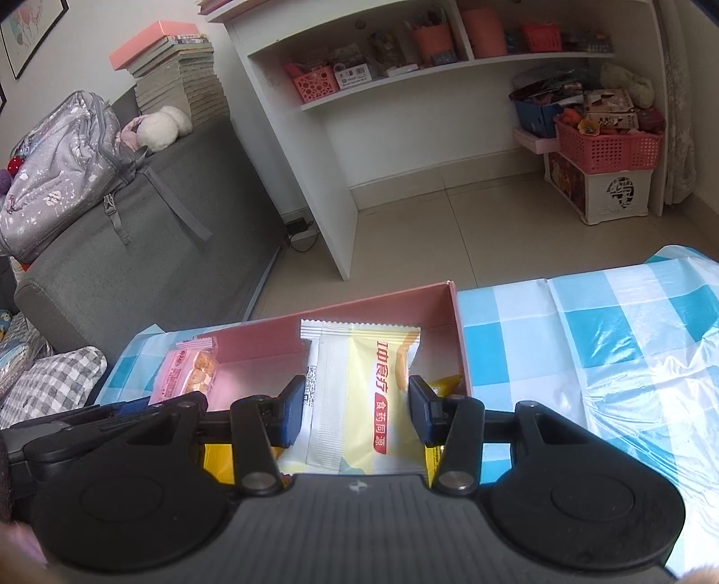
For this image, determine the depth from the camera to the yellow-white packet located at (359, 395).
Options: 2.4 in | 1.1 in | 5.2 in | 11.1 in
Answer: 5.2 in
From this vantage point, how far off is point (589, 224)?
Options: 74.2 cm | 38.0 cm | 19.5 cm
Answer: 74.2 cm
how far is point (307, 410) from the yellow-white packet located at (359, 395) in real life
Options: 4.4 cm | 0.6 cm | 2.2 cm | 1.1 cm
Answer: 2.2 cm
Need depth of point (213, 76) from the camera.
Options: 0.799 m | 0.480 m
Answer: 0.799 m
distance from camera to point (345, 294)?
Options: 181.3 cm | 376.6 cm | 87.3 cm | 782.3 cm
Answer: 87.3 cm
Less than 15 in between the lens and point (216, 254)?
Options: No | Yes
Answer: No
